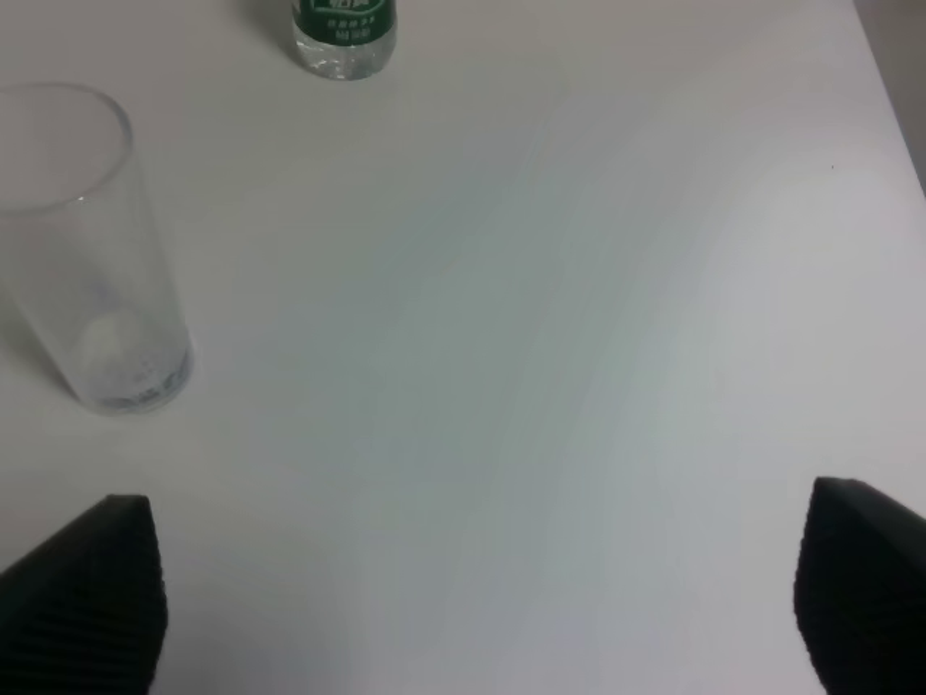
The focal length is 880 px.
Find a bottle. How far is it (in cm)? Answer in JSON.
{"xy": [345, 36], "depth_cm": 50.0}
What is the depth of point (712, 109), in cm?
53.0
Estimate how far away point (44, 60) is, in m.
0.534
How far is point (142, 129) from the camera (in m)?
0.499
